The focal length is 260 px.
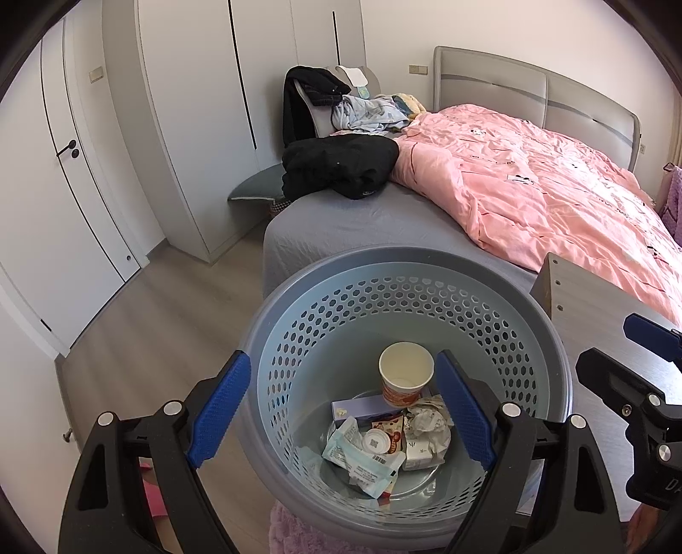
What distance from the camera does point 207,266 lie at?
4.280 ft

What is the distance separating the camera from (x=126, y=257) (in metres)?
1.247

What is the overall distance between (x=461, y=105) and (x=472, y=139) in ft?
2.944

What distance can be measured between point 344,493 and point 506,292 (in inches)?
12.89

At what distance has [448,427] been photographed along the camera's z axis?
0.967ft

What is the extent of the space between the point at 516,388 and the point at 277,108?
166.6 cm

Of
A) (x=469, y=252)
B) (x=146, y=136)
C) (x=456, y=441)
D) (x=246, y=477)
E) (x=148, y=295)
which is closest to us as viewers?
(x=456, y=441)

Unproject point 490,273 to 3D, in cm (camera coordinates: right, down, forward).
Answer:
(14.4, -1.7, 22.6)

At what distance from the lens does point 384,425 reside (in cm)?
33.1

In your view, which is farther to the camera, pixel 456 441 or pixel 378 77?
pixel 378 77

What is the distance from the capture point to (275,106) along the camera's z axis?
1225 mm

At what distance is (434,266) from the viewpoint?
0.857 ft

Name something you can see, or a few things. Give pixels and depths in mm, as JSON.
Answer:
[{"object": "blue perforated basket", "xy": [550, 384], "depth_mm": 148}, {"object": "upright paper cup", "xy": [405, 377], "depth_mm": 304}]

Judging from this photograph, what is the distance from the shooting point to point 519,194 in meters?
0.552

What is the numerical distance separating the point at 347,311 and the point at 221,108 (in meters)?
1.276

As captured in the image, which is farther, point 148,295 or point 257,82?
point 148,295

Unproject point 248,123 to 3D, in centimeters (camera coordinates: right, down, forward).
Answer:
(-50.7, -90.3, 113.6)

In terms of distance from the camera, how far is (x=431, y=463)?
11.28 inches
